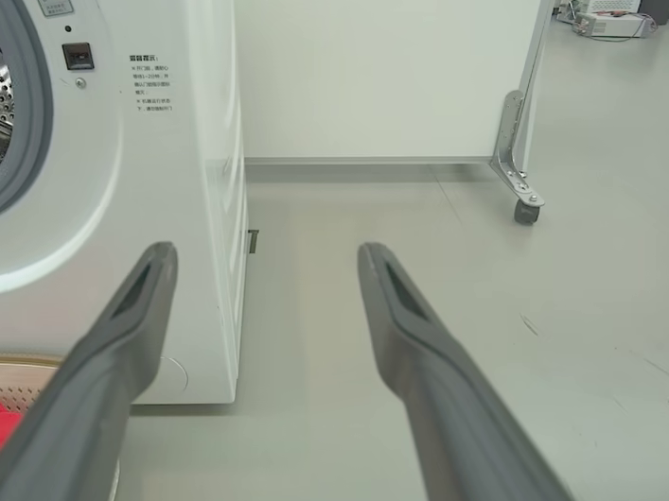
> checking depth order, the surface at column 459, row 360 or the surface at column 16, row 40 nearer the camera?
I'd say the surface at column 459, row 360.
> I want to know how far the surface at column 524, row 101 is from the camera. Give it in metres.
The surface at column 524, row 101 sits about 0.993 m away.
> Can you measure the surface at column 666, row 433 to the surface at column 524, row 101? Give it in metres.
About 0.627 m.
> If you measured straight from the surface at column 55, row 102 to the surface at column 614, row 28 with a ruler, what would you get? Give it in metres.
Approximately 2.784 m.
